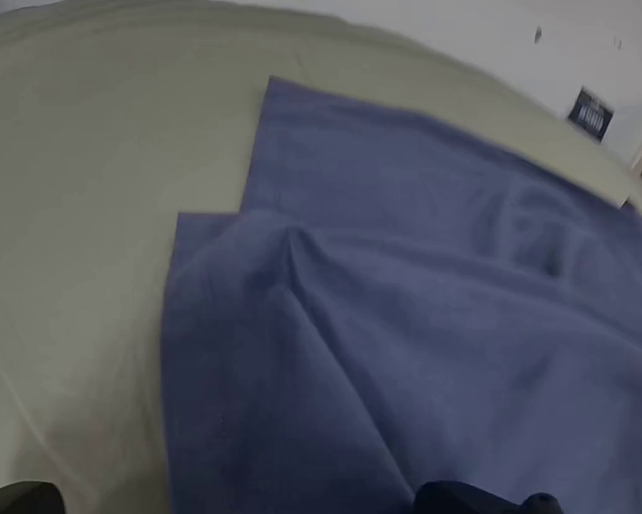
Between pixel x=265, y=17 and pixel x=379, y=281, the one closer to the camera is pixel x=379, y=281.
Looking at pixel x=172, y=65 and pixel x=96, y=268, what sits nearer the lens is pixel x=96, y=268.
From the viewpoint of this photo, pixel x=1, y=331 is 0.084m away.
